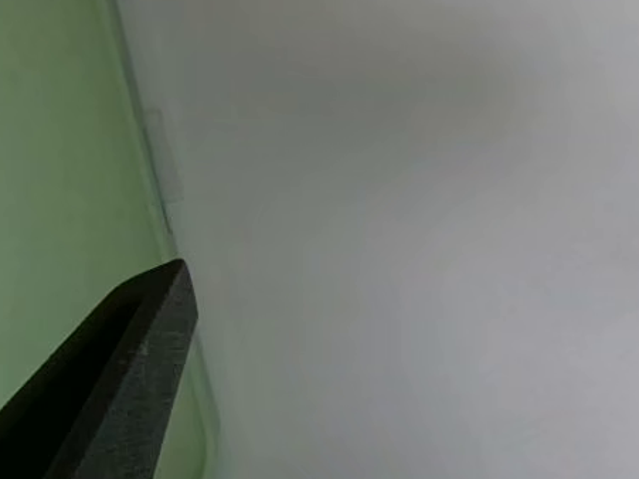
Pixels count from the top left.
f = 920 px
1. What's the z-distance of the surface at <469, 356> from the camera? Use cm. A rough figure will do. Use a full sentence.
The surface at <469, 356> sits 30 centimetres from the camera.
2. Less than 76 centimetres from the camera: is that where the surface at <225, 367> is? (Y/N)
Y
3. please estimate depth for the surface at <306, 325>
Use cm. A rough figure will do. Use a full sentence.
Measured from the camera, the surface at <306, 325> is 32 centimetres away.
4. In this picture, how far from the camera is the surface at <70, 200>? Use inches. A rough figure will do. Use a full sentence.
The depth of the surface at <70, 200> is 13 inches.
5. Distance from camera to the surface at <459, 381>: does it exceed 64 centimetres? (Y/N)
N
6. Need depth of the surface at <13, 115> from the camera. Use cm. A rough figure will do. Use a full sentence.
From the viewpoint of this photo, the surface at <13, 115> is 33 centimetres away.
